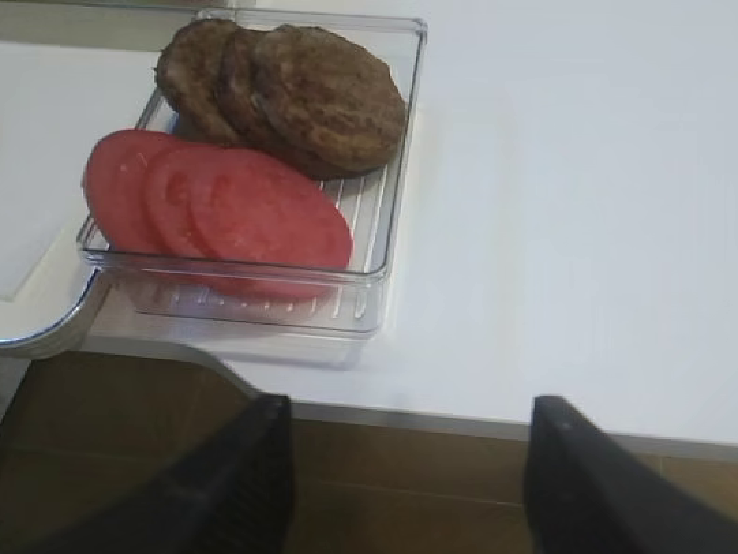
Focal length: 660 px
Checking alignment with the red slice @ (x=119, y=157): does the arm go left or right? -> left
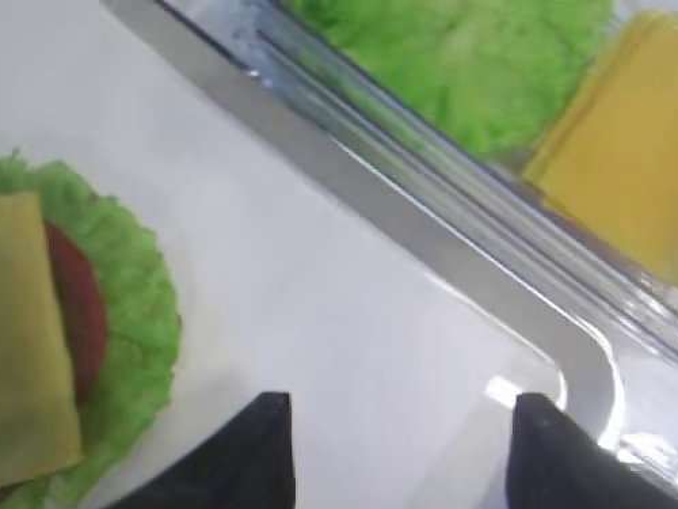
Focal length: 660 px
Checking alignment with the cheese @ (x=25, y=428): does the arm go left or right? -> left
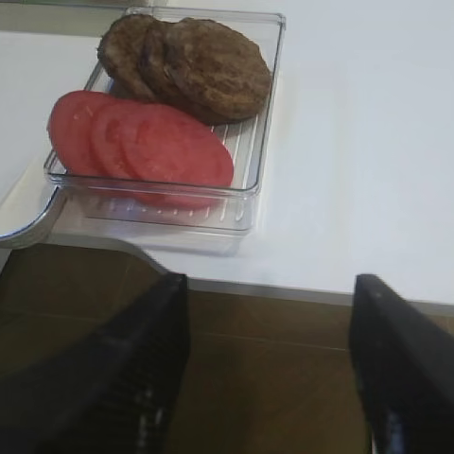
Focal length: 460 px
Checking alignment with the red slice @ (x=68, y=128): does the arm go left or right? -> left
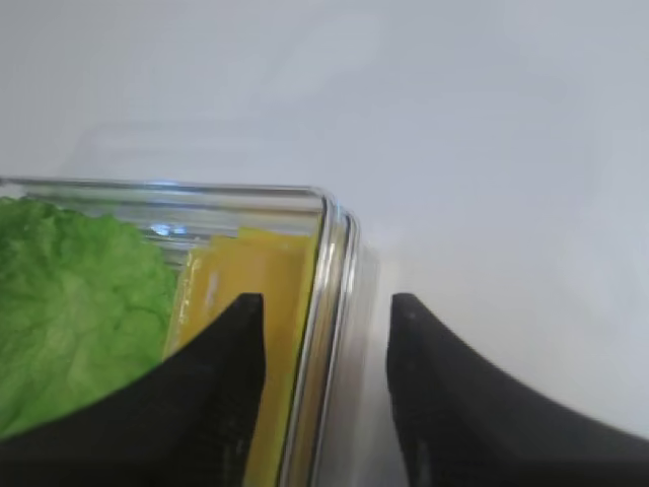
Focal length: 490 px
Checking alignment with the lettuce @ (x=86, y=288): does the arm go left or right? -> left
